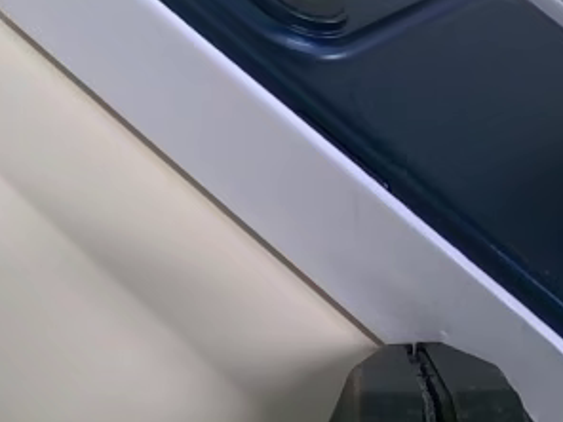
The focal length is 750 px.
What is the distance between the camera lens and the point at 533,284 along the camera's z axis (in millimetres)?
91

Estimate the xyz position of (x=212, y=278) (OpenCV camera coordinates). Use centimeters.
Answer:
(-1.0, 1.0, 10.5)

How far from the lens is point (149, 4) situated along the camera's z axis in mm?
104

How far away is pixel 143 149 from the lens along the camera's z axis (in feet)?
0.38

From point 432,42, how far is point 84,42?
0.05m

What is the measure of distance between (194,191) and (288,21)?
2.8 cm

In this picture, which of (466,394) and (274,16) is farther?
(274,16)

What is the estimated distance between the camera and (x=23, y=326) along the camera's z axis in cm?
9.2

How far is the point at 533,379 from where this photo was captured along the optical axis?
0.09m

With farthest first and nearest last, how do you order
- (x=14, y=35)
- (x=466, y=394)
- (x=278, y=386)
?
(x=14, y=35) > (x=278, y=386) > (x=466, y=394)

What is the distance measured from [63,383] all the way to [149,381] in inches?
0.40

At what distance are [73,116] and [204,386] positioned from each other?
46mm

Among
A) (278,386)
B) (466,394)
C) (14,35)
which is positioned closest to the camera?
(466,394)

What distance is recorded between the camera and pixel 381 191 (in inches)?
3.74

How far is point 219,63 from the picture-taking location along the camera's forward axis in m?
0.10

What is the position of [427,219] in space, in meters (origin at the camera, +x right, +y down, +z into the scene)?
(0.019, 0.001, 0.097)

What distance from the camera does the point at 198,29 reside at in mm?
109

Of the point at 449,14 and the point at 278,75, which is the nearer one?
the point at 278,75

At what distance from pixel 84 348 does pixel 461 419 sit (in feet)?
0.16

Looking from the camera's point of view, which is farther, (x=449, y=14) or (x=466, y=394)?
(x=449, y=14)

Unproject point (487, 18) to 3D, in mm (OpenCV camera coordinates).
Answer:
(38, -35, 139)

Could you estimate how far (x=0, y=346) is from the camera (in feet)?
0.29
